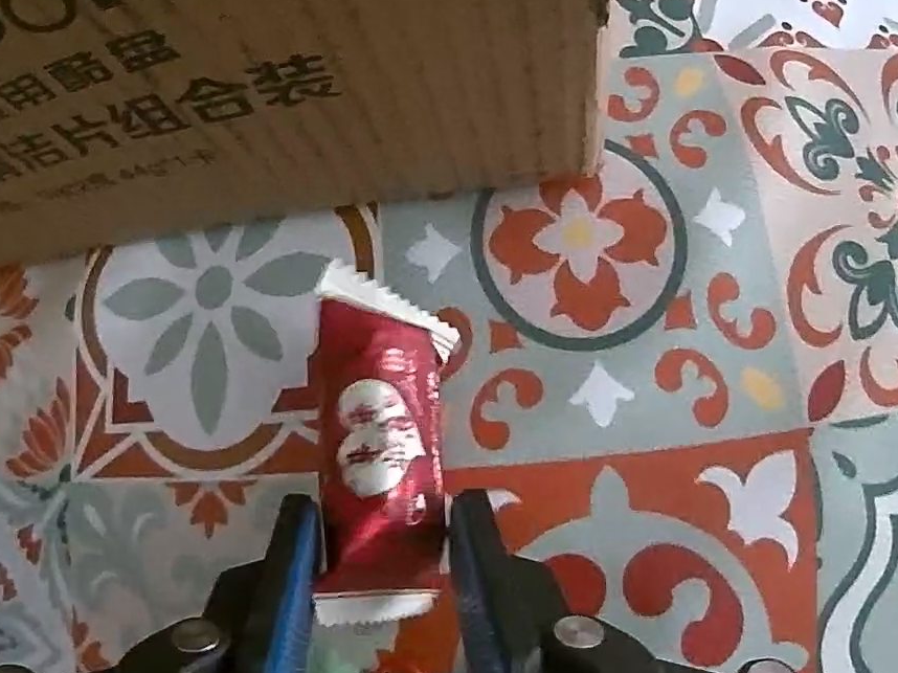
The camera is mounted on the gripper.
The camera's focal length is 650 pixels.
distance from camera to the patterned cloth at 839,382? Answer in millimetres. 116 millimetres
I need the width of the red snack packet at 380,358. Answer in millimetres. 22 millimetres
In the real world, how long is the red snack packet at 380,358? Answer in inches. 2.6 inches
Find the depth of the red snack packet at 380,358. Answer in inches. 4.7 inches
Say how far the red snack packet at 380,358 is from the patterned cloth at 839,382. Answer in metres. 0.102 metres
